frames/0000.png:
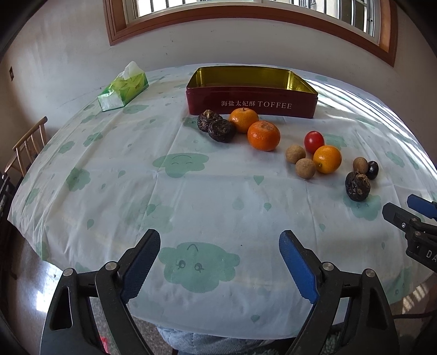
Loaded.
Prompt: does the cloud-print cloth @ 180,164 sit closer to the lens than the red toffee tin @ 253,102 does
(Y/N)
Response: Y.

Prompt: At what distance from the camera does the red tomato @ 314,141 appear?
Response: ~189 mm.

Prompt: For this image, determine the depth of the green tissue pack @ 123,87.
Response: ~325 mm.

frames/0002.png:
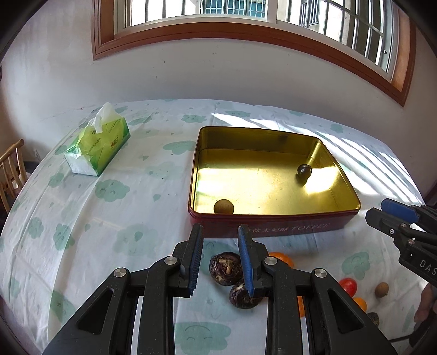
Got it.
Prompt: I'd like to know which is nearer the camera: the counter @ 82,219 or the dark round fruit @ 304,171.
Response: The counter.

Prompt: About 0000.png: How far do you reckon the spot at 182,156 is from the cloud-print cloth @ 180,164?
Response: ~14 mm.

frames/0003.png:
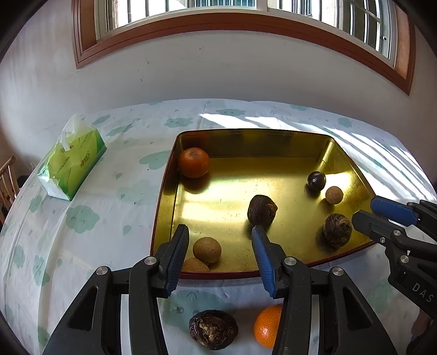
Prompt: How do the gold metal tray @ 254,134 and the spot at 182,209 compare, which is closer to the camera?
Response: The spot at 182,209.

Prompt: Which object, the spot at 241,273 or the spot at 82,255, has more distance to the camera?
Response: The spot at 82,255.

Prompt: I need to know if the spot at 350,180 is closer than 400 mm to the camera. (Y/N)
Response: Y.

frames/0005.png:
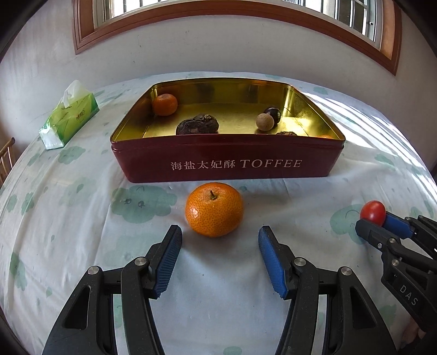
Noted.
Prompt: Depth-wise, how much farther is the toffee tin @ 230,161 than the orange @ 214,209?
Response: ~37 mm.

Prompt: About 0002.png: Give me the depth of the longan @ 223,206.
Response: ~205 mm.

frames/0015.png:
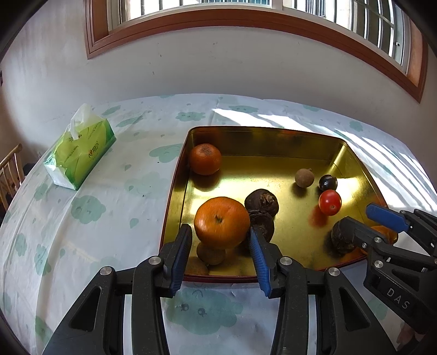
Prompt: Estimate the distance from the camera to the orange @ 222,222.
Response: ~103 mm.

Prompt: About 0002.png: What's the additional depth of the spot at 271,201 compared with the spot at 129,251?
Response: ~66 mm.

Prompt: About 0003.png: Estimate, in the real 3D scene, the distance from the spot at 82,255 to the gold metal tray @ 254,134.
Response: ~275 mm.

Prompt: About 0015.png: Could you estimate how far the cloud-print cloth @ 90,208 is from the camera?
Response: ~180 mm.

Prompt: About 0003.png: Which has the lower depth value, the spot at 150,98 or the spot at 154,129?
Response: The spot at 154,129.

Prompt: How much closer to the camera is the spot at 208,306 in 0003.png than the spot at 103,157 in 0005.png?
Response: 65 mm.

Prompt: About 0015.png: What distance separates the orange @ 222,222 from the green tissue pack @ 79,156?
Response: ~250 mm.

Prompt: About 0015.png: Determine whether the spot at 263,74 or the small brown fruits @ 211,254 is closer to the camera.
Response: The small brown fruits @ 211,254.

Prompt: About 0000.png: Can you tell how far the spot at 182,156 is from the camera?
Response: ~211 mm.

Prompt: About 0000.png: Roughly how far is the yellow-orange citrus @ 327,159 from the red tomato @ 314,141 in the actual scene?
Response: ~36 mm.

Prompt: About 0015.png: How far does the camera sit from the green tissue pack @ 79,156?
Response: ~194 mm.

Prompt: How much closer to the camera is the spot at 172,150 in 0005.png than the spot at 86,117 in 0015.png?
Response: 65 mm.

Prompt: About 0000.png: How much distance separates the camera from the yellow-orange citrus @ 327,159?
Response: ~165 mm.

